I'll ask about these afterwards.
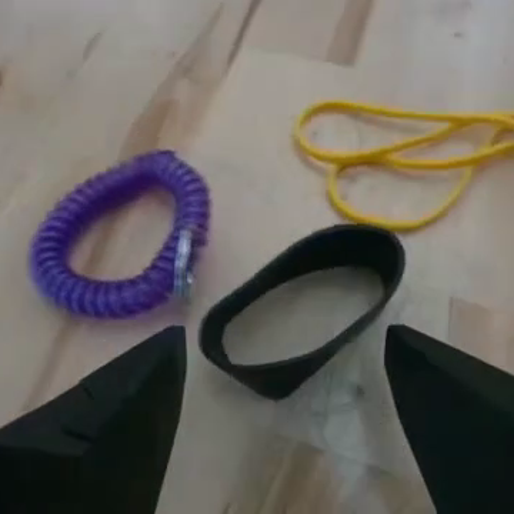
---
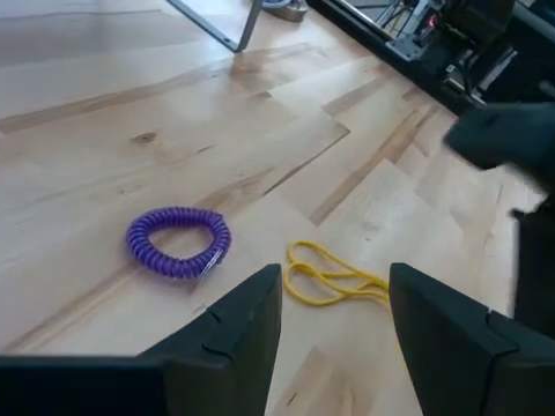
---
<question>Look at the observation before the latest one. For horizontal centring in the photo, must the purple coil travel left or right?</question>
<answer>Right.</answer>
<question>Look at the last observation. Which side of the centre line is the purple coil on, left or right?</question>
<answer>Left.</answer>
